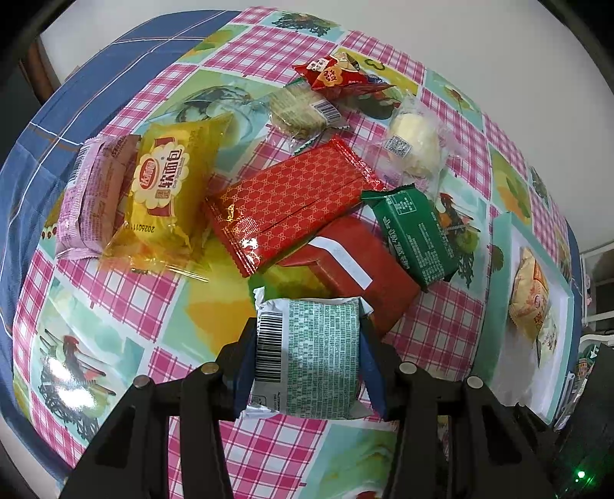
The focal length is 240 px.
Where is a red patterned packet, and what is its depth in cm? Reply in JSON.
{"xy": [288, 203], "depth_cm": 14.7}
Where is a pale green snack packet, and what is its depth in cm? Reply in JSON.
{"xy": [310, 357], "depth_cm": 10.1}
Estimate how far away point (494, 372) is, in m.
0.132
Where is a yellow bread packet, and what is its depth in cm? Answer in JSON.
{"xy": [169, 191], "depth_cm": 10.5}
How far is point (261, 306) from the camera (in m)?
0.107
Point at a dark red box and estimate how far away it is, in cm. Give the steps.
Pixel: (356, 264)
Endpoints: (313, 238), (409, 306)
Span in the image = √((409 - 313)² + (306 - 238)²) = 118 px
True span ≈ 7.2 cm
Depth = focal length · true span / span in the image = 240 · 7.2 / 118 = 14.6 cm
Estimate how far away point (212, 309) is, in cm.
13.5
